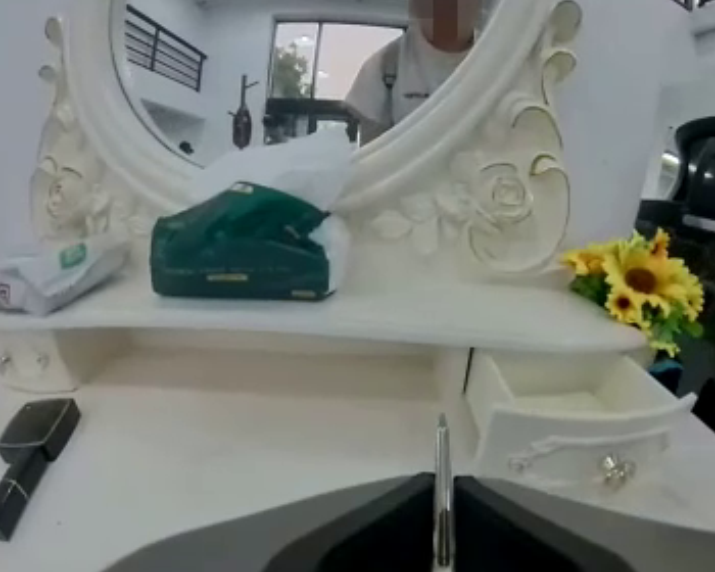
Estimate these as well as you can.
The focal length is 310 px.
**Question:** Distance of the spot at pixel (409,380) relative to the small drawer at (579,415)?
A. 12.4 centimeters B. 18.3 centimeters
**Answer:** B. 18.3 centimeters

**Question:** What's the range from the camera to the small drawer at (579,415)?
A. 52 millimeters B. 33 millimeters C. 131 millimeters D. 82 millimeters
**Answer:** C. 131 millimeters

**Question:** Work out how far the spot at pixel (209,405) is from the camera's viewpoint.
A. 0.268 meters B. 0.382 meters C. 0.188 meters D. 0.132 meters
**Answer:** A. 0.268 meters

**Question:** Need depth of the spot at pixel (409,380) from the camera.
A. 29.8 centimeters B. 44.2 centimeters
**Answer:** A. 29.8 centimeters

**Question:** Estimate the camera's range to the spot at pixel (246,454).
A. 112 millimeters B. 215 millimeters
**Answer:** B. 215 millimeters

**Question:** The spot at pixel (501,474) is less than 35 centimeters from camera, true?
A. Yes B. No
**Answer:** A. Yes

